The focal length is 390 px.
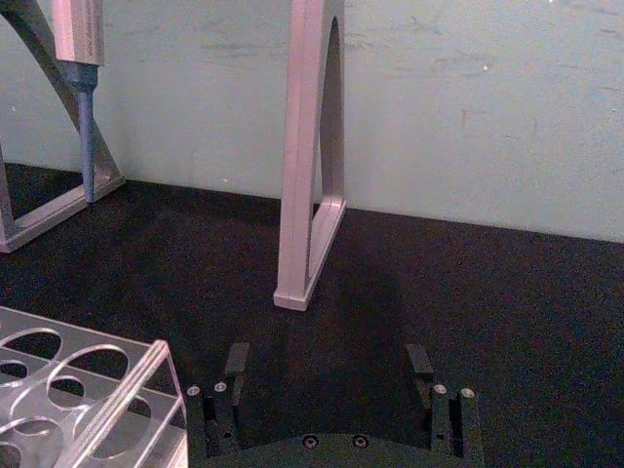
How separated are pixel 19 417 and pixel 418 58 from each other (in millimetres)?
370

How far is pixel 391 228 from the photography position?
391mm

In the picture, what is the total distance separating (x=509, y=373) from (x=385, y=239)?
0.544 feet

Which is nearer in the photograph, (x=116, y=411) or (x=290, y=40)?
(x=116, y=411)

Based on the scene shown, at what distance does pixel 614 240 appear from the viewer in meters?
0.38

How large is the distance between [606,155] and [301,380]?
0.34 metres

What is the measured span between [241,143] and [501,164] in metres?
0.28

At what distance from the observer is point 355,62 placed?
35.9cm

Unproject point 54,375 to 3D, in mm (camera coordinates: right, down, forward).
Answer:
(-110, 61, 163)

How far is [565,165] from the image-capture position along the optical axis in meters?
0.36

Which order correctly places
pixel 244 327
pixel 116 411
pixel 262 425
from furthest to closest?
pixel 244 327 > pixel 262 425 > pixel 116 411

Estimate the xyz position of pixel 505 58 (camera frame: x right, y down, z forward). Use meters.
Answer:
(0.170, -0.152, 0.330)

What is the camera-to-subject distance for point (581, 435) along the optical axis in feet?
0.68

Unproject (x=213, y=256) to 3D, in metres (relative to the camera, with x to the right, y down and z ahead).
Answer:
(-0.088, 0.021, 0.349)

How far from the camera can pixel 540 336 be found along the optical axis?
26.5cm

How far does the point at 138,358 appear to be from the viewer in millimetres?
162

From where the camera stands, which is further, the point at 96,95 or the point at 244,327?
the point at 96,95

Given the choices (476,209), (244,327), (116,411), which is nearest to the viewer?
(116,411)

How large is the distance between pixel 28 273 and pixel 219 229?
0.549 ft

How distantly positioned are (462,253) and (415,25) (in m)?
0.21

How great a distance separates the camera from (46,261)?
1.118 feet

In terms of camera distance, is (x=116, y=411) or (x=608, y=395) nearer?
(x=116, y=411)

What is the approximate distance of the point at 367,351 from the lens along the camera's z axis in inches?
10.08
